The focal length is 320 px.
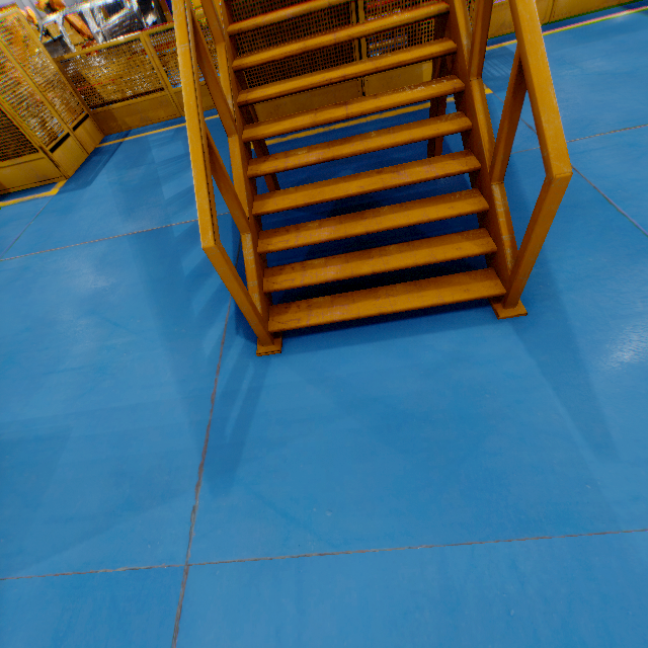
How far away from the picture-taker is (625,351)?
2.35m

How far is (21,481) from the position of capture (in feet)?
8.72

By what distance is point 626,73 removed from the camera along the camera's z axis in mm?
4773

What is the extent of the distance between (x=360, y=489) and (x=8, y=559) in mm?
2562

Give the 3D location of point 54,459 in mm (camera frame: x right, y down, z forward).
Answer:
(-2269, 1137, 2725)

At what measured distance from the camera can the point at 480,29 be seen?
2426 millimetres

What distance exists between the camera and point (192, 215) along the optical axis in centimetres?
471

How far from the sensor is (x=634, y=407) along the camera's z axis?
2.12m

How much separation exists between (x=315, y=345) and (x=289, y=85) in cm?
244

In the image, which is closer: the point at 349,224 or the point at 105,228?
the point at 349,224

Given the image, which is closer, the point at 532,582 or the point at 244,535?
the point at 532,582

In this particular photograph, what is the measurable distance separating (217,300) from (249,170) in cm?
136

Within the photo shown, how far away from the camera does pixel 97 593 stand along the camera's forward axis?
2.07m

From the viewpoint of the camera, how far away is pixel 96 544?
7.40 ft

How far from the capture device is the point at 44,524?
2406 mm

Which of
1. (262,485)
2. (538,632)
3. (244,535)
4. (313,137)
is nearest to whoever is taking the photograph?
(538,632)

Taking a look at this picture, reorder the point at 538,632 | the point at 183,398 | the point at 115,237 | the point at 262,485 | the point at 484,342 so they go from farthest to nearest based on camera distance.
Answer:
the point at 115,237, the point at 183,398, the point at 484,342, the point at 262,485, the point at 538,632

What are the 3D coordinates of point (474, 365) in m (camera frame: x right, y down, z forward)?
(1.17, 0.32, 2.51)

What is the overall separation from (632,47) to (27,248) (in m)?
10.2

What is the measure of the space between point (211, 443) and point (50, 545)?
127 centimetres

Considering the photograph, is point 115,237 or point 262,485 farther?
point 115,237

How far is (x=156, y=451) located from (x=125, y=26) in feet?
42.5

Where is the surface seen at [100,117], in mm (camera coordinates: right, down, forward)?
(-5144, -4747, 7465)
